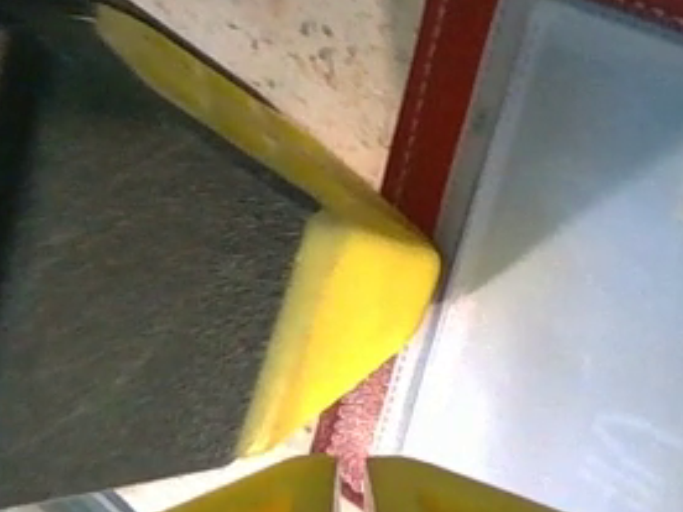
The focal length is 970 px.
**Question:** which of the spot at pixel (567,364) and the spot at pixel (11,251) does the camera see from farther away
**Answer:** the spot at pixel (567,364)

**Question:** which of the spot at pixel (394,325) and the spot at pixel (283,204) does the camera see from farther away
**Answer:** the spot at pixel (394,325)

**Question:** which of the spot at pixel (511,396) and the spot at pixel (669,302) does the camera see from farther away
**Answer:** the spot at pixel (511,396)

